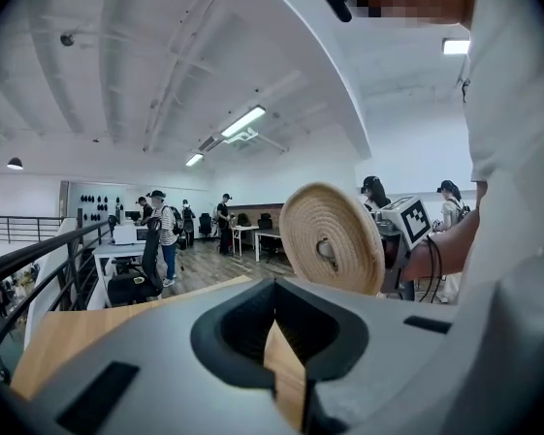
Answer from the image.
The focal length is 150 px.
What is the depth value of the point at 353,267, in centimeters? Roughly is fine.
19

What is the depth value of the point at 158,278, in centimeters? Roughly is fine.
131

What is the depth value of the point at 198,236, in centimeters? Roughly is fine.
570

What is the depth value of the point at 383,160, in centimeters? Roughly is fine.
220

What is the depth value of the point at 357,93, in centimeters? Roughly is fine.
153

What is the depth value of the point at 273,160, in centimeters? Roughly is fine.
389

